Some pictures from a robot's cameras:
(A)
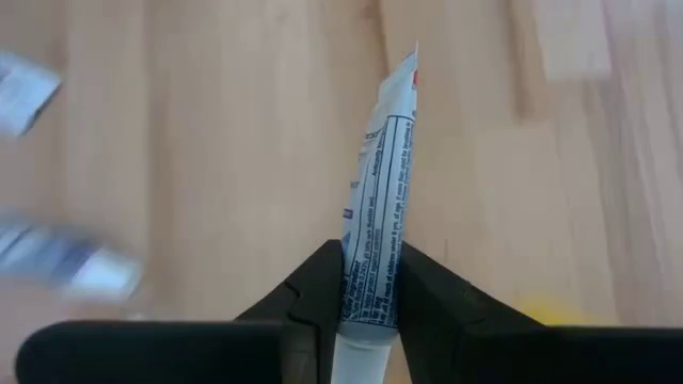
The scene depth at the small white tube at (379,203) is 3.8 in.
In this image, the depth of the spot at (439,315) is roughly 2.7 in.
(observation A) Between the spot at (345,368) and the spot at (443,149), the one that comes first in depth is the spot at (345,368).
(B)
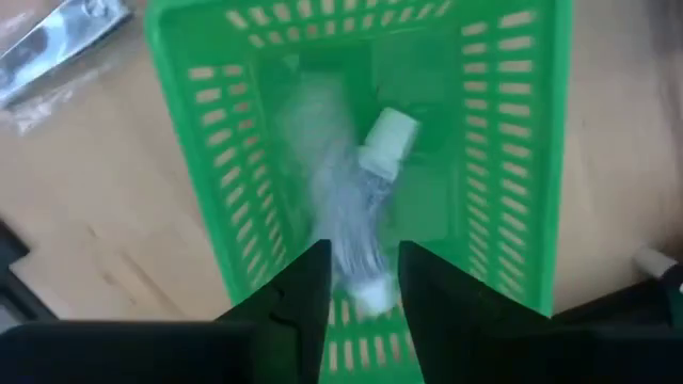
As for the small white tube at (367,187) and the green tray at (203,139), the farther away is the small white tube.
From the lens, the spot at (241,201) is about 5.0 in away.
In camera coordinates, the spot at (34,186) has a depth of 6.6 in.
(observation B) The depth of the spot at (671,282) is 6.5 in.
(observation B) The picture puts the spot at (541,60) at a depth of 3.9 in.
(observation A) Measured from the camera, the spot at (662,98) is 7.9 in away.
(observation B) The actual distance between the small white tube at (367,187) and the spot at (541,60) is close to 2.9 in.
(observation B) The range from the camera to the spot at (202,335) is 1.4 in.
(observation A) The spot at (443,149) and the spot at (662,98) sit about 5.3 in from each other.
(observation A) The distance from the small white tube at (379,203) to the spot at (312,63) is 5.2 in.
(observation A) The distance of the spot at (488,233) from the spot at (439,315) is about 5.3 in.
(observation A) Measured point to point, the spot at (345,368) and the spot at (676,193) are 8.7 in apart.
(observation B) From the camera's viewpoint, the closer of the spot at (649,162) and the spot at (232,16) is the spot at (232,16).
